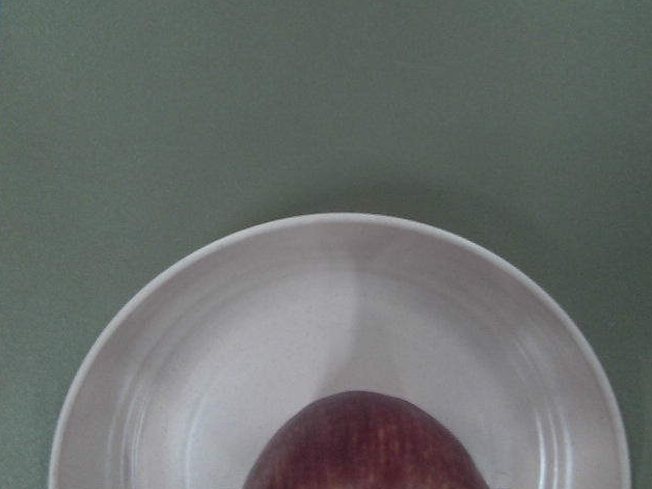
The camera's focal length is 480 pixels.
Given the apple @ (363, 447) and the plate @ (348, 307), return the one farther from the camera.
The farther one is the plate.
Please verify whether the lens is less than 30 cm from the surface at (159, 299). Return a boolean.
True
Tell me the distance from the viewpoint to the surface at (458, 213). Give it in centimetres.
It's roughly 19.1 cm from the lens.
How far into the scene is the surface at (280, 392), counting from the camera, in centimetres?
I'd estimate 18.6 cm.
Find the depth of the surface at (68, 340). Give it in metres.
0.193 m or so.
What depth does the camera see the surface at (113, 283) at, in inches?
Around 7.6 in.
